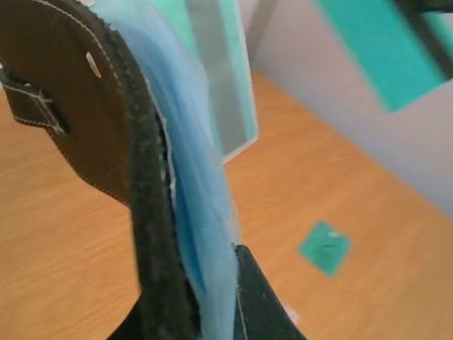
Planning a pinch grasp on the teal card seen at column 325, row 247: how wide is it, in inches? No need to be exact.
approx. 2 in
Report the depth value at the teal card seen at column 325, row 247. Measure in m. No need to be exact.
approx. 0.54 m
